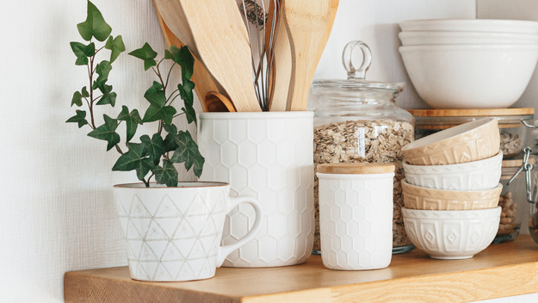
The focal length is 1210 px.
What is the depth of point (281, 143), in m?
1.134
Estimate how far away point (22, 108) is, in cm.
110.4
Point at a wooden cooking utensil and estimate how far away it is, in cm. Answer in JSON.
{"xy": [306, 9], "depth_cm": 116.4}
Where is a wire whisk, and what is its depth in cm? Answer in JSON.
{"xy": [257, 21], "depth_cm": 120.7}
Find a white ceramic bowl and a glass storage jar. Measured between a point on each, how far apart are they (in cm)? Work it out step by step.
White ceramic bowl: pixel (471, 73), depth ≈ 127.5 cm
Glass storage jar: pixel (361, 129), depth ≈ 118.3 cm
Offset in the image plane ≈ 13.1 cm
Depth offset = 127.5 − 118.3 = 9.2 cm
Total distance = √(offset in the image plane² + depth offset²) = √(13.1² + 9.2²) = 16.0 cm
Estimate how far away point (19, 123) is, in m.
1.103
